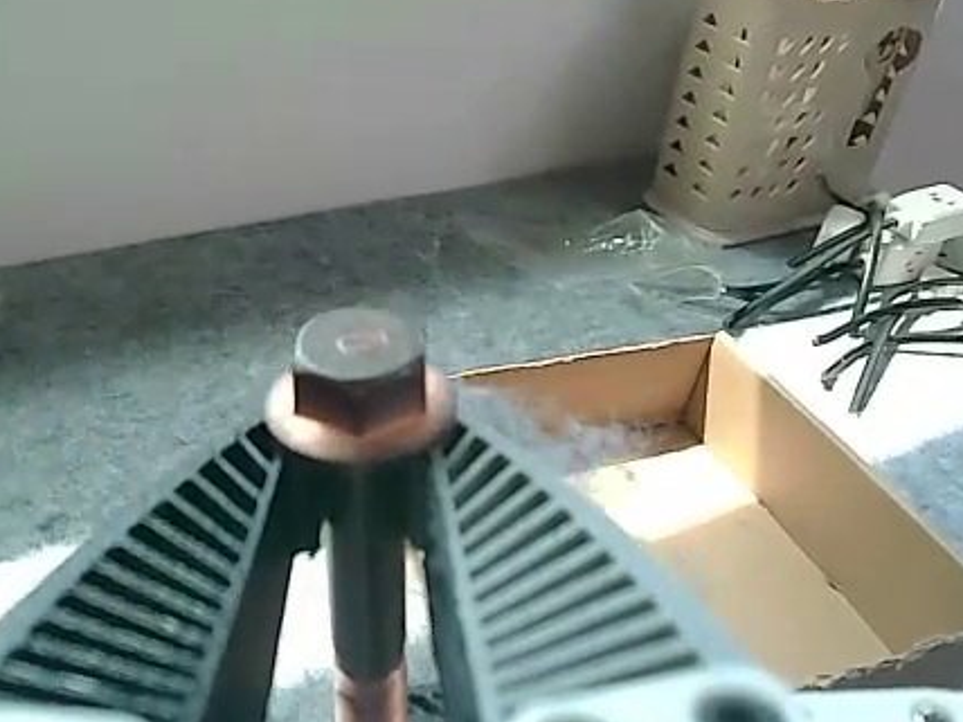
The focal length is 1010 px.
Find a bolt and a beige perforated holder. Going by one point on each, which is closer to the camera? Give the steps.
Bolt: at (356, 356), depth ≈ 11.8 cm
Beige perforated holder: at (790, 82), depth ≈ 59.7 cm
Compare the depths: 11.8 < 59.7
Closer to the camera: bolt
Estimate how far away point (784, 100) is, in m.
0.602
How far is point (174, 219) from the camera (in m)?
0.544
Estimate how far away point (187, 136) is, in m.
0.523
